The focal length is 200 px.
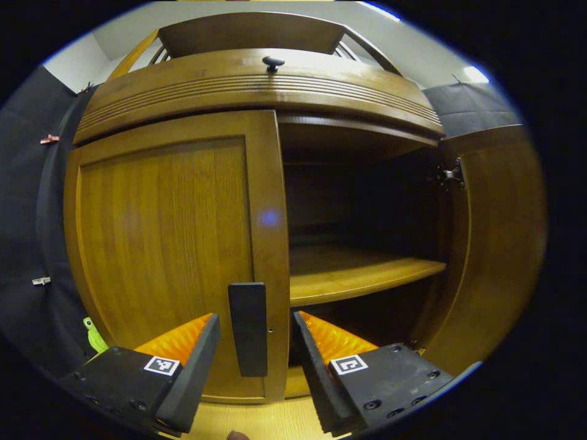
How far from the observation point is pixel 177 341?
7.9cm

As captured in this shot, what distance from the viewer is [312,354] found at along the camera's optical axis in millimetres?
80

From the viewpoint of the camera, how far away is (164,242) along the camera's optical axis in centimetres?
15.8

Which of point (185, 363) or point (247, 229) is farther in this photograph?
point (247, 229)

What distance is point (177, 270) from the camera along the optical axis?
0.163m

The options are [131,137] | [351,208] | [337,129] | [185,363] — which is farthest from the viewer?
[351,208]

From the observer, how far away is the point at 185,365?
59mm

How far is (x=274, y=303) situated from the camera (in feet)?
0.614

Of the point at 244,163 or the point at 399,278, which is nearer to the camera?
the point at 244,163

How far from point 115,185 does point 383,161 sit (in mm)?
492

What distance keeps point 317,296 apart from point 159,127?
266 mm

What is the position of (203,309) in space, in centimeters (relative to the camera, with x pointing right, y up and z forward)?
(-9.1, -10.9, 17.0)

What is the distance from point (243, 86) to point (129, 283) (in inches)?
11.21

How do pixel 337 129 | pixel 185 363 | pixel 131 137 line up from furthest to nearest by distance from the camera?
pixel 337 129 > pixel 131 137 > pixel 185 363

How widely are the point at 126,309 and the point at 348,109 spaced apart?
37.9 cm

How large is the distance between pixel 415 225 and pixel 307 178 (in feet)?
1.053

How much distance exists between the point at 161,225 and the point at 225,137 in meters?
0.118

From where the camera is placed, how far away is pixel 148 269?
154 mm

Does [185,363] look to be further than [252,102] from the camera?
No

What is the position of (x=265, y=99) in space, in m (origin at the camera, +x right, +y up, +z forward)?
(-0.022, 0.145, 0.171)

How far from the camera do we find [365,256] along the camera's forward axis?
0.343 m

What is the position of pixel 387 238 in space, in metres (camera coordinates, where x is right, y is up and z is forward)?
(0.221, -0.046, 0.414)

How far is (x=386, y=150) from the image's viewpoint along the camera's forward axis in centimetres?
31.5
